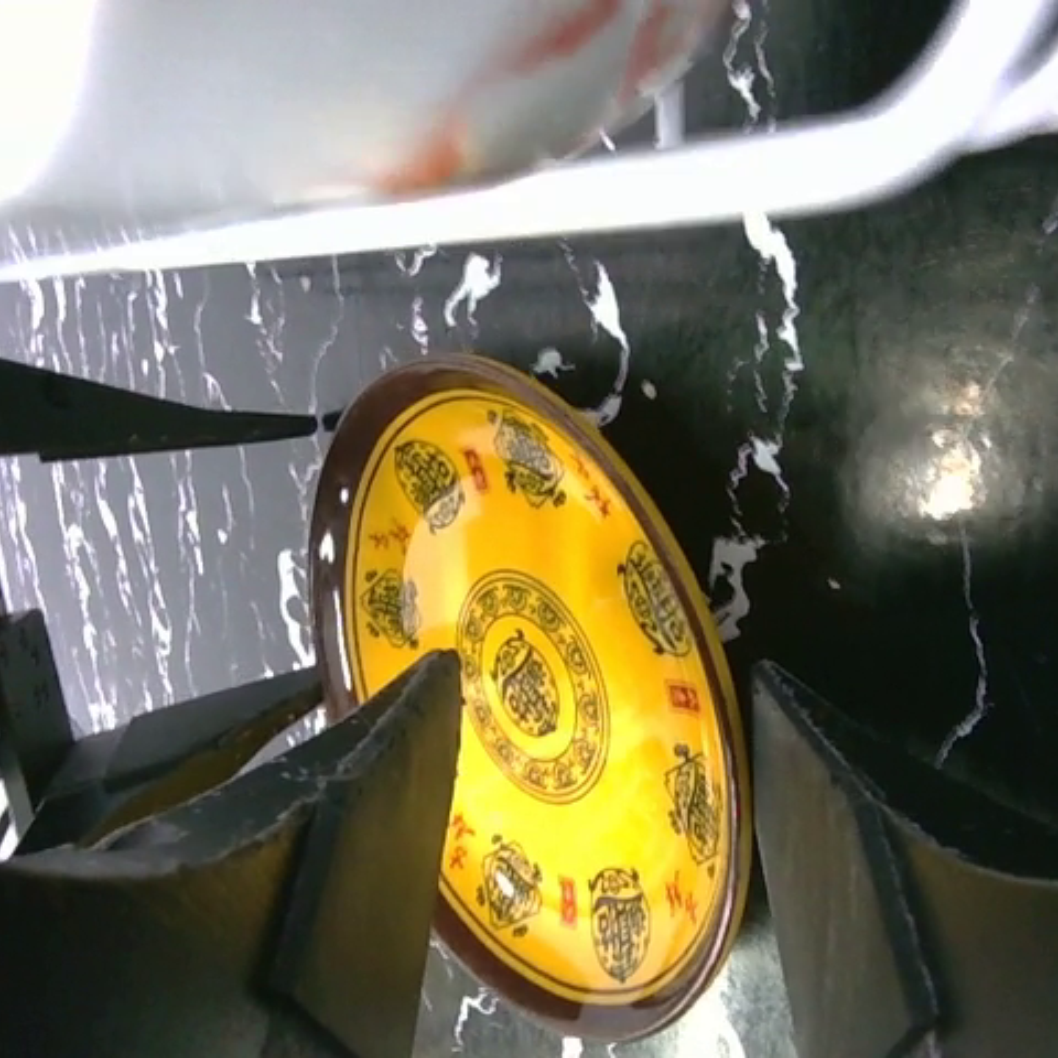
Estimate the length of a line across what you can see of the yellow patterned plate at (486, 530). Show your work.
Real span ≈ 14.0 cm
Edge pixels: (385, 375), (685, 1007)
Span in pixels = √((685 − 385)² + (1007 − 375)²) = 700 px
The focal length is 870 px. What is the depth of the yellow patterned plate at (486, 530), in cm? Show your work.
Distance = focal length × real span / span in pixels = 870 × 14.0 / 700 = 17.4 cm
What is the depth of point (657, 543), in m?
0.140
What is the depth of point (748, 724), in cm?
14.3
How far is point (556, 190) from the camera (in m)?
0.168
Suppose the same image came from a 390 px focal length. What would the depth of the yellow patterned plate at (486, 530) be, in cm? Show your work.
Distance = focal length × real span / span in pixels = 390 × 14.0 / 700 = 7.8 cm
